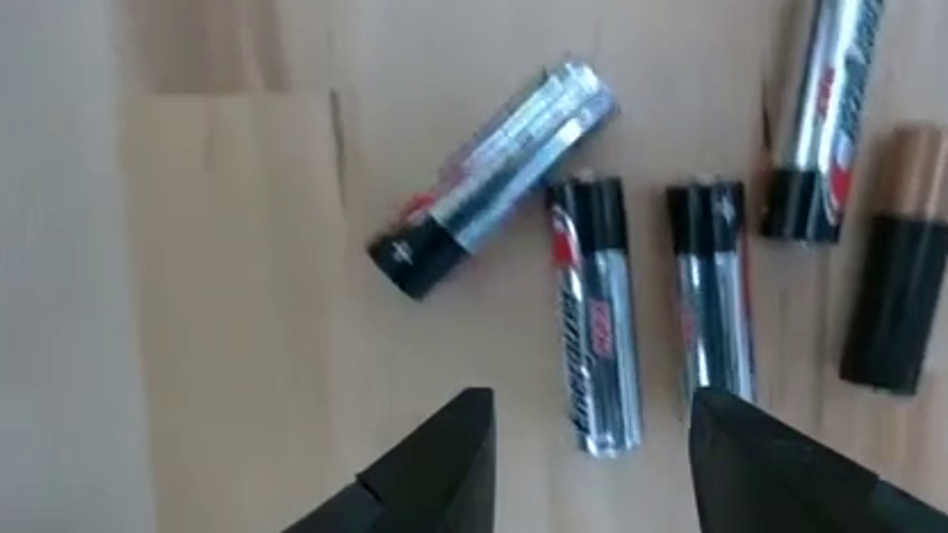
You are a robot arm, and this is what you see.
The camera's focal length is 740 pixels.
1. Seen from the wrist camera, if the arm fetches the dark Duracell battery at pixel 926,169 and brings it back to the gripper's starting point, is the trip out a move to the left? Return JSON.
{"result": "no"}
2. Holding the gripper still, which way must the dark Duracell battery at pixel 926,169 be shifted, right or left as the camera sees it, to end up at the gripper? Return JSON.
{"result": "left"}
